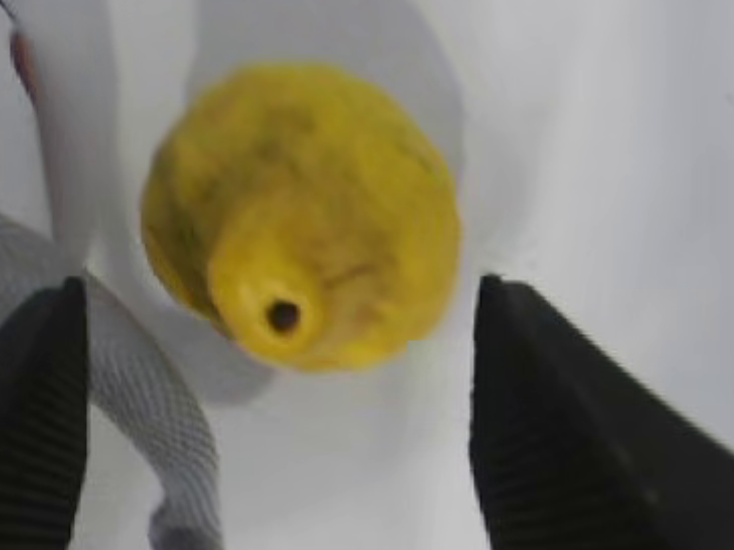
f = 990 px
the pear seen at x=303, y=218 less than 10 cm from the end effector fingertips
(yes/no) Yes
